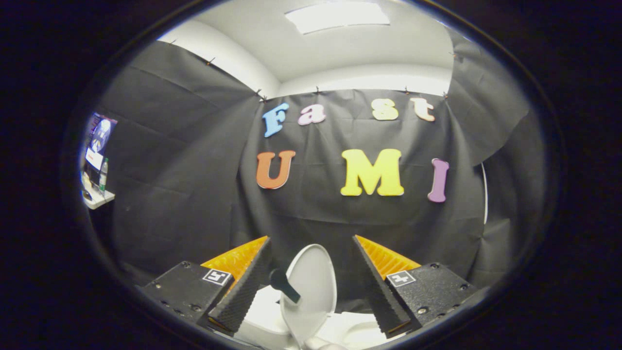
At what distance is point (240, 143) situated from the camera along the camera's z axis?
1.15 meters

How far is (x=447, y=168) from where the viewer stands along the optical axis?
78.6 cm

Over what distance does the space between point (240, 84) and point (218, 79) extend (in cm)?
24.9

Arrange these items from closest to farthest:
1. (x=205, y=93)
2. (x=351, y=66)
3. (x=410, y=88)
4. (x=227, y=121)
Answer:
(x=205, y=93), (x=227, y=121), (x=410, y=88), (x=351, y=66)

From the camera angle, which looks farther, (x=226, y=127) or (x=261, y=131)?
(x=261, y=131)

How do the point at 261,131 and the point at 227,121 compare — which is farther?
the point at 261,131

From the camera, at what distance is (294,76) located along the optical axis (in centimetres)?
207.2

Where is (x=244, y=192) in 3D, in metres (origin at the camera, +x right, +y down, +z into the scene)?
(-0.555, 0.133, 1.138)

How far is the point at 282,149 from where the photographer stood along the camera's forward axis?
3.971 ft

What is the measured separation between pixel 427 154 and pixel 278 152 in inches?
44.19

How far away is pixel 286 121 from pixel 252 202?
825 millimetres

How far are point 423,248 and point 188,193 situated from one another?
5.141ft

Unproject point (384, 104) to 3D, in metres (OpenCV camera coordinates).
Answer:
(0.561, -0.676, 1.050)

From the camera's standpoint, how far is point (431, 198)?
0.80 metres

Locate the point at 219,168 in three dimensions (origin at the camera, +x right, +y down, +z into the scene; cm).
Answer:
(-69.2, -7.5, 98.2)

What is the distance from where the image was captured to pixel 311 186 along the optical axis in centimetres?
106.8

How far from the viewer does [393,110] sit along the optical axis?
3.323 ft

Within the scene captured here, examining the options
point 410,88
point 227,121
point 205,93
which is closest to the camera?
point 205,93

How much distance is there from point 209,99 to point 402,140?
4.722ft

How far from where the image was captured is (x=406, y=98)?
99.6 centimetres

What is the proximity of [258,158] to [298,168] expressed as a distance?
0.37 metres

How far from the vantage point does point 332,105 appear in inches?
46.83
